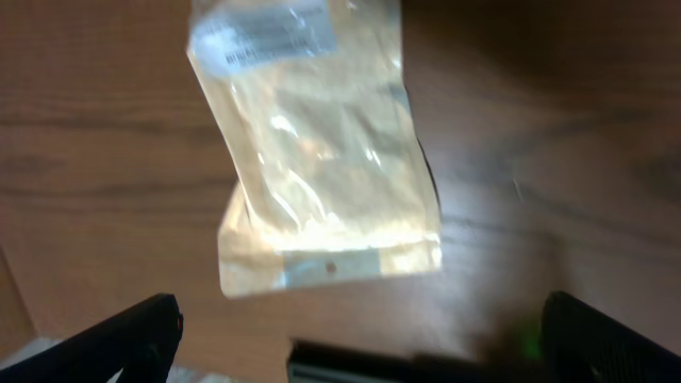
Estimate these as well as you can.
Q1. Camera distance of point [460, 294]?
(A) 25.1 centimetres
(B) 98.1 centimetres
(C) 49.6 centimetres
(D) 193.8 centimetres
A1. (A)

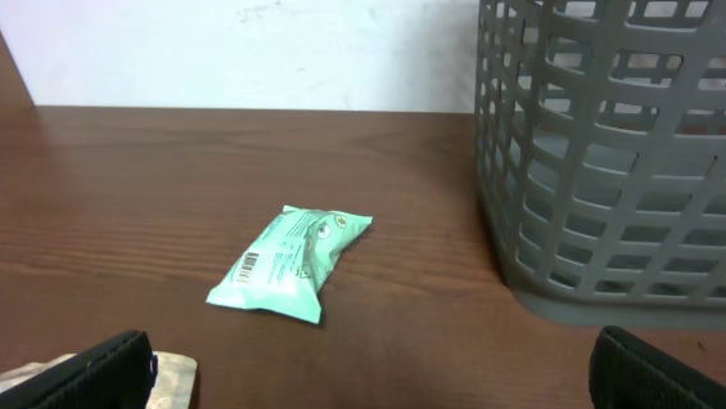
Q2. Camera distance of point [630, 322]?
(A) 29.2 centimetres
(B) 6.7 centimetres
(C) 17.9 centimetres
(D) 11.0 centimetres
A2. (A)

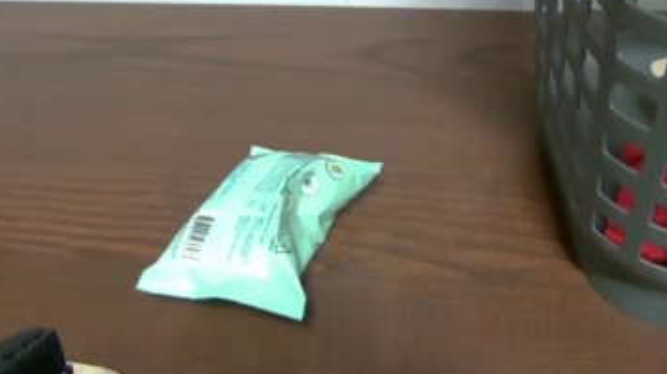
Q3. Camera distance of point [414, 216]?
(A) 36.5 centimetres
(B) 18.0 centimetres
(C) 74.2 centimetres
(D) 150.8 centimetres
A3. (A)

